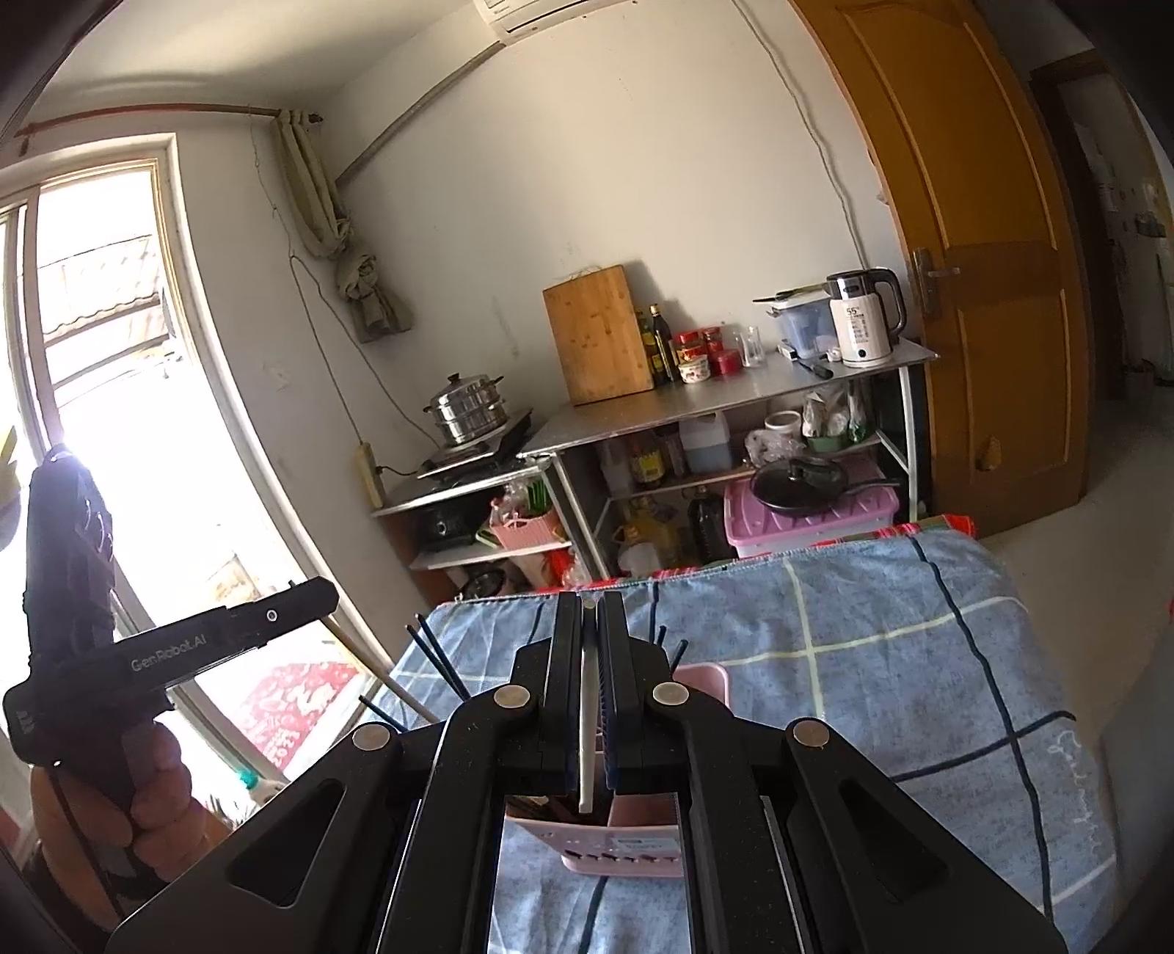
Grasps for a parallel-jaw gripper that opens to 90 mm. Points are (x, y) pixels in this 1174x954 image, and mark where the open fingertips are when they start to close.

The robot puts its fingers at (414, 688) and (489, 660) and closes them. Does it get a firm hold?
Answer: Yes

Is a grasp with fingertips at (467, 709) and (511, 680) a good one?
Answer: No

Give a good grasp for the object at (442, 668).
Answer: [[420, 674], [460, 648]]

